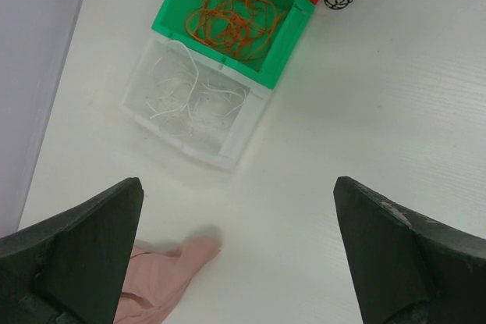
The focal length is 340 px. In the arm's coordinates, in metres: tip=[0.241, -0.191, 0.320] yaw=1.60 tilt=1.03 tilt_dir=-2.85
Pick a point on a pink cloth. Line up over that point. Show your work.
Pink cloth: pixel (161, 272)
Spot straight below the gripper: (335, 173)
Error right in the picture ≈ -0.229 m
Error up in the picture ≈ -0.133 m
Picture right, in the arm's axes = (cos(yaw), sin(yaw)) = (cos(1.60), sin(1.60)) = (-0.029, 1.000)
Picture up, in the arm's axes = (-sin(yaw), cos(yaw)) = (-1.000, -0.029)
Move = error right * picture right + error up * picture up = -0.229 * (-0.029, 1.000) + (-0.133) * (-1.000, -0.029) = (0.140, -0.225) m
Goal = tip + move = (0.241, -0.191) + (0.140, -0.225) = (0.381, -0.416) m
Distance to move = sqrt(0.140^2 + (-0.225)^2) = 0.265 m
Lined up before moving (within 0.02 m)? 0.265 >= 0.02, so no
